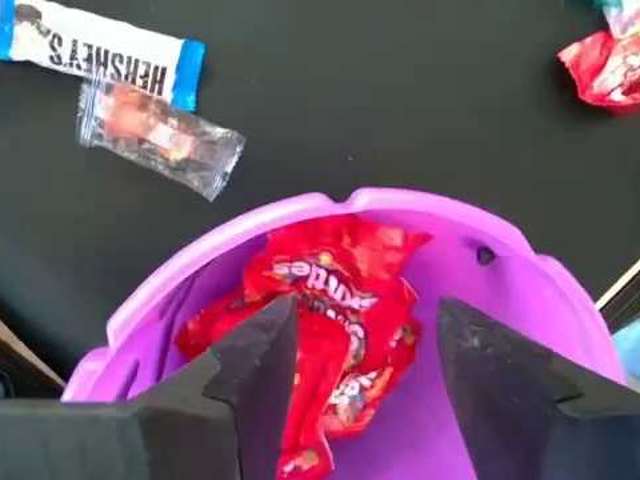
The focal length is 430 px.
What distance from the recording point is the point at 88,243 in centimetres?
22.6

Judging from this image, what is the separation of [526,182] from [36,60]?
10.58 inches

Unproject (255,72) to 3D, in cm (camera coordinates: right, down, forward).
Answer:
(-3.4, -8.7, 22.7)

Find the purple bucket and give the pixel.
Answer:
(463, 254)

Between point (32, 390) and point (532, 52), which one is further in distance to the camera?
point (532, 52)

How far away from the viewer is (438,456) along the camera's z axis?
0.210 m

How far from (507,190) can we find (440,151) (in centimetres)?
5.0

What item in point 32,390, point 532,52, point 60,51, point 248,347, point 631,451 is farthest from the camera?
point 532,52

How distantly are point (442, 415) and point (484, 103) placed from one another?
175 mm

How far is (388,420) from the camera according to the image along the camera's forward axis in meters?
0.238

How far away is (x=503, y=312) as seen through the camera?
0.158 meters

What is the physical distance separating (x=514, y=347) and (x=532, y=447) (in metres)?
0.017

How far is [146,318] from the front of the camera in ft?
0.387

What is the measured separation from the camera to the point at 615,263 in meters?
0.281

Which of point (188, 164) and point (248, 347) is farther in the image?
point (188, 164)

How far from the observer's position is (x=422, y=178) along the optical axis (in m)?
0.250

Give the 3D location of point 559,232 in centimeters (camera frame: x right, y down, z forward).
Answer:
(15.3, -0.5, 27.0)

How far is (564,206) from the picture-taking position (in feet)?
0.877
